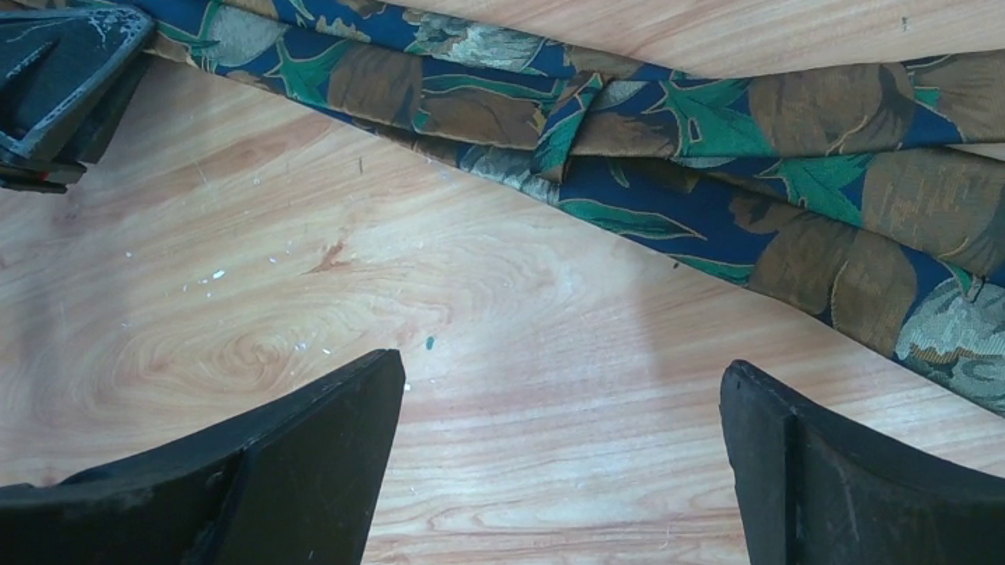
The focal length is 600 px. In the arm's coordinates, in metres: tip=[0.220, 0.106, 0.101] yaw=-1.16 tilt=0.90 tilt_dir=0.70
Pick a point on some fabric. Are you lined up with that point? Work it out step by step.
Fabric: pixel (990, 267)
Where the gripper would land if lowered straight down: (647, 331)
Error right in the image ~ 0.112 m
Error up in the image ~ 0.023 m
Image right, in the arm's axes = (cos(yaw), sin(yaw)) = (cos(-1.16), sin(-1.16)) = (0.399, -0.917)
Image up, in the arm's axes = (-sin(yaw), cos(yaw)) = (0.917, 0.399)
Move = error right * image right + error up * image up = 0.112 * (0.399, -0.917) + 0.023 * (0.917, 0.399) = (0.066, -0.094) m
Goal = tip + move = (0.220, 0.106) + (0.066, -0.094) = (0.286, 0.012) m
Distance to move = sqrt(0.066**2 + (-0.094)**2) = 0.115 m
Lined up (within 0.02 m)? 0.115 >= 0.02, so no
